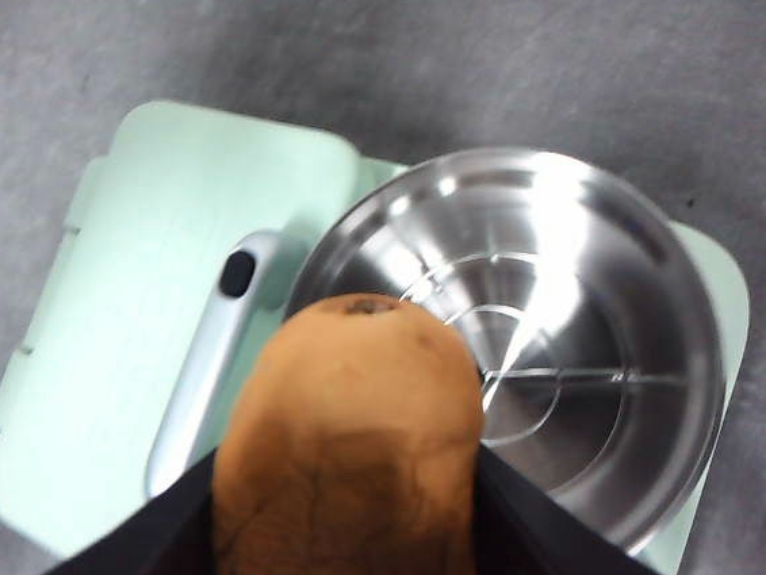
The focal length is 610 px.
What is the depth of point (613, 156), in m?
0.351
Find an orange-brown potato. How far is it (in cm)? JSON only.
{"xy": [343, 478], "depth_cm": 8.6}
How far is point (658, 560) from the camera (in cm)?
25.9
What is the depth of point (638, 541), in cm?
18.8
